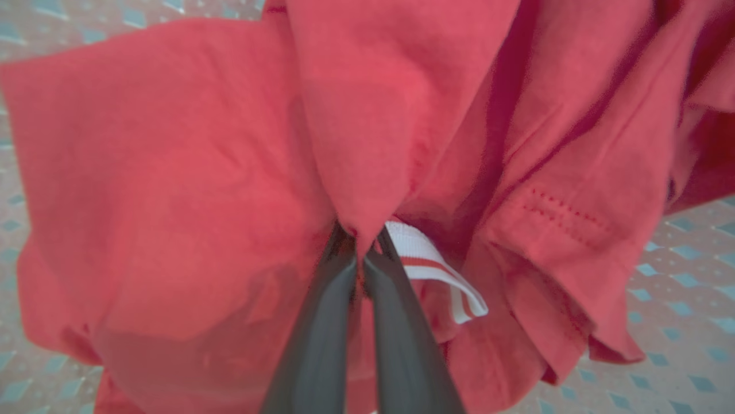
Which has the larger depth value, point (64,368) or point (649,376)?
point (649,376)
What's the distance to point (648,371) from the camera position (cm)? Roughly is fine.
21
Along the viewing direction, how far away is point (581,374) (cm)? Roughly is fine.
20
